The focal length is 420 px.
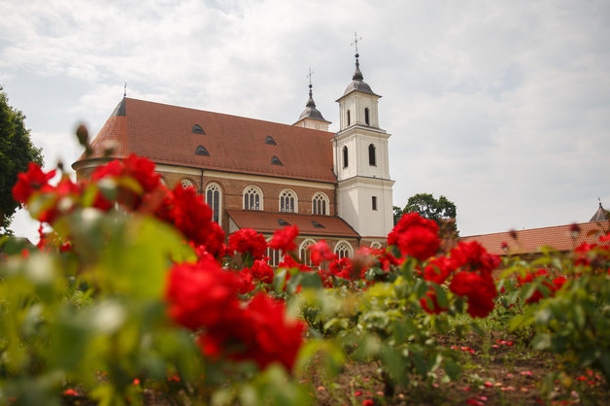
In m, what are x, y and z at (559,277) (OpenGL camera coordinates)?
(1.89, -0.55, -3.08)

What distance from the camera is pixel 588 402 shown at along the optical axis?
2277 millimetres

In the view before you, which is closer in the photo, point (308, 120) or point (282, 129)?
point (282, 129)

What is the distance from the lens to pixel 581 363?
80.4 inches

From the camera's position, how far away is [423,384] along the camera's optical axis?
280 cm

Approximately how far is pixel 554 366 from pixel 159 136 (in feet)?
78.5

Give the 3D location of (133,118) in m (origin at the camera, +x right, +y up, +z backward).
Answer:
(-10.03, 4.97, -24.23)

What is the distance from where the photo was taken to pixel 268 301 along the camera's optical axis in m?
1.25

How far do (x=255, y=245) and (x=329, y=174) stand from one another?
26450mm

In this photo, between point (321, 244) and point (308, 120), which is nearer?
point (321, 244)

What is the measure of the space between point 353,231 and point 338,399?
80.4 feet

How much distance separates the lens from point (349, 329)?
2802mm

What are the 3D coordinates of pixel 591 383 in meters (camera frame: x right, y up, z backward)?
(1.78, -1.12, -2.59)

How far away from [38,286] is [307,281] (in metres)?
1.14

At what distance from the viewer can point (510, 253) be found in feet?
8.14

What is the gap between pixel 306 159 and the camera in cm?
2905

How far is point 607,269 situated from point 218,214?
76.3ft

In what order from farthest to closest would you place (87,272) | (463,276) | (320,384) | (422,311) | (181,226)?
(320,384) > (422,311) > (463,276) > (181,226) > (87,272)

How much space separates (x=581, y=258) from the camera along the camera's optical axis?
7.45 ft

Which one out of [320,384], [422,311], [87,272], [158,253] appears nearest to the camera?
[158,253]

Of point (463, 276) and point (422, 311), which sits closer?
point (463, 276)

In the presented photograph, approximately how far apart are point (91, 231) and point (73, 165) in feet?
80.5

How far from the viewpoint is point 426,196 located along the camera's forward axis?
4732 centimetres
